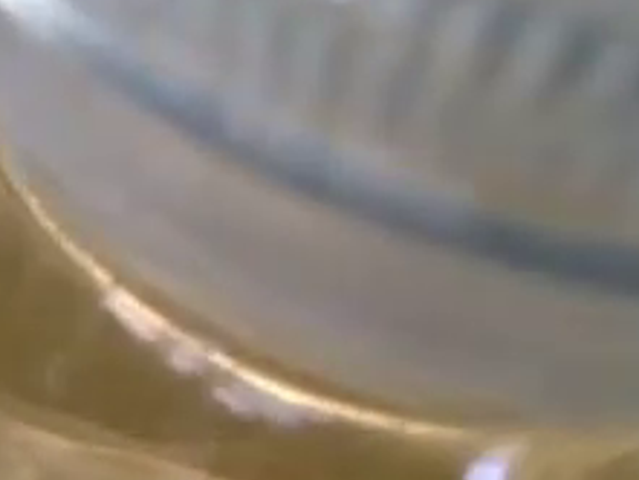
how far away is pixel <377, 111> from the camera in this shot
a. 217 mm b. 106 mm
a

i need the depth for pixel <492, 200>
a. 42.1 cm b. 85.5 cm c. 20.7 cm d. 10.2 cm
c

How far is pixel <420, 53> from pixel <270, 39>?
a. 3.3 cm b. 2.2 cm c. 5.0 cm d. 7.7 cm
a

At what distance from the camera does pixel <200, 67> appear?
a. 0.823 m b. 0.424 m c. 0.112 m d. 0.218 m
d

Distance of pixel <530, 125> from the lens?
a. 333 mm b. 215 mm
b

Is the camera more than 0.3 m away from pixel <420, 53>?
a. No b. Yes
a

